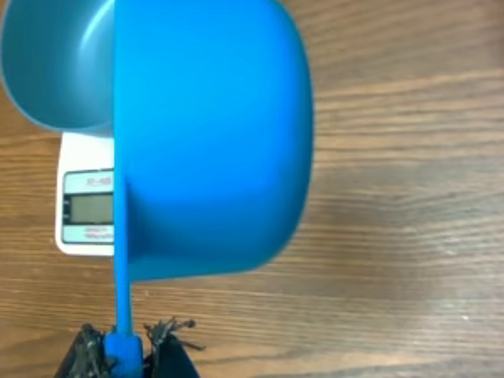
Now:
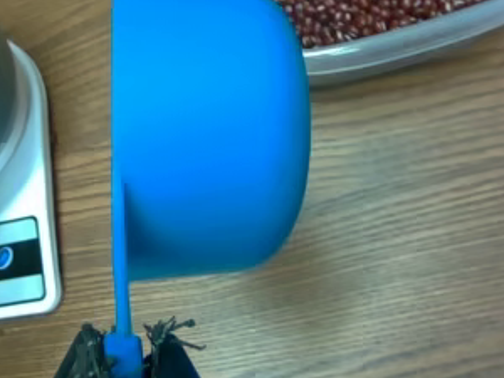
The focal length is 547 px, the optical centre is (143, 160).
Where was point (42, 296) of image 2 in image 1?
hidden
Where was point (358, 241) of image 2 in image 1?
out of view
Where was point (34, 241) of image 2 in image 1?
hidden
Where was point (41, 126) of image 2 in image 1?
hidden
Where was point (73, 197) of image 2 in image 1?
hidden
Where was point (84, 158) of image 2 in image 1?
hidden
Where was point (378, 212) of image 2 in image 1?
out of view
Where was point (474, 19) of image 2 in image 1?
out of view
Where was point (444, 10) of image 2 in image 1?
out of view
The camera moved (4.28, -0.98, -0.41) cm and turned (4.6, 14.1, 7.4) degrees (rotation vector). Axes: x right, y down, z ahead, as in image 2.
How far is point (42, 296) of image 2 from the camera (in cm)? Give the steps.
In image 1: hidden, so can't triangulate
Estimated depth: about 35.2 cm
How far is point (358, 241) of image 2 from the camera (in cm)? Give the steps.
In image 1: out of view, so can't triangulate
Estimated depth: about 31.7 cm
